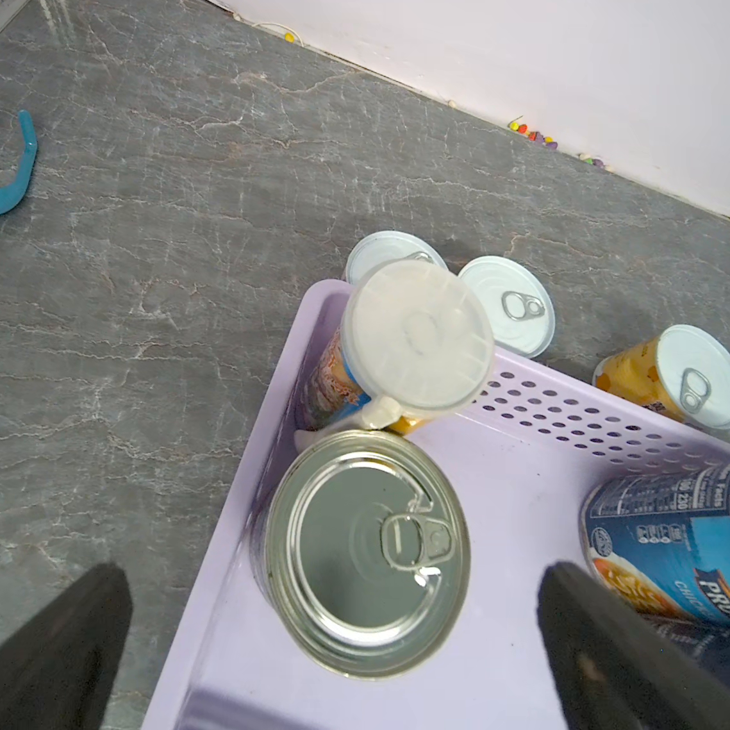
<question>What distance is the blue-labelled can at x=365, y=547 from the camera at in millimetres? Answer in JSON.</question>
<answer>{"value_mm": 163}</answer>
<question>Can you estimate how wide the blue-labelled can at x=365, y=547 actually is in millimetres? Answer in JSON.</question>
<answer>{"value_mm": 78}</answer>
